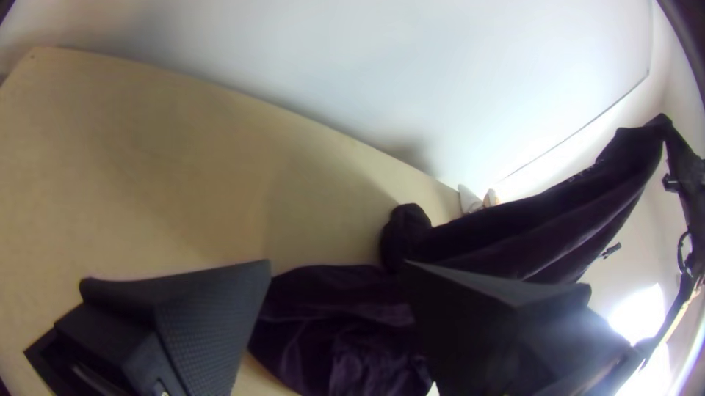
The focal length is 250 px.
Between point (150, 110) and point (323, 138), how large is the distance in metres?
0.268

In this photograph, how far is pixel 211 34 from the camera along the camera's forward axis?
0.324 m

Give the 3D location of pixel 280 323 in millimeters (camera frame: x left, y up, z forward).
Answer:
(49, -108, 204)

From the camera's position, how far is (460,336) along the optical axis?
6.4 cm

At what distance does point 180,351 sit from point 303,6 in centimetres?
45.0

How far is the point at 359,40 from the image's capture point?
39.4 centimetres

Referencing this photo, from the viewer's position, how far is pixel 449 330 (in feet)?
0.231

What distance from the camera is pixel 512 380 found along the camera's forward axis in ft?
0.130

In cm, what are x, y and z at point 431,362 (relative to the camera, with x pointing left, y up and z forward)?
(-3.7, -6.2, 7.9)

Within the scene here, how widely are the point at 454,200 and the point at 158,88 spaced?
0.730 meters

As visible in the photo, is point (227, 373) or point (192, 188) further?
point (192, 188)

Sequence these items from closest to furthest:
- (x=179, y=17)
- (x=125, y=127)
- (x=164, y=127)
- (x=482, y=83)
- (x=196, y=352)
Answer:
(x=196, y=352) < (x=125, y=127) < (x=164, y=127) < (x=179, y=17) < (x=482, y=83)

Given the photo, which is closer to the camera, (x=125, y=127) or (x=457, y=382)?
(x=457, y=382)

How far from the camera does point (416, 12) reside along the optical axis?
34.3 centimetres

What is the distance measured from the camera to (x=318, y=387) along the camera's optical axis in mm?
190

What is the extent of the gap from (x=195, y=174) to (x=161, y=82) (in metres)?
0.152

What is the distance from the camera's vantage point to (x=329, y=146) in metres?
0.404

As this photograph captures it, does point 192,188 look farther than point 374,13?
No

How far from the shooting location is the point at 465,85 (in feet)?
1.679

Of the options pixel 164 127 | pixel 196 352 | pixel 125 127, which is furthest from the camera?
pixel 164 127

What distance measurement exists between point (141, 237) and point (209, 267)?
7.0 centimetres

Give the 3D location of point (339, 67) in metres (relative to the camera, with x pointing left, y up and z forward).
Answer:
(-0.009, 0.264, 0.446)

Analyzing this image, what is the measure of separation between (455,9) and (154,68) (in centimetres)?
51.3
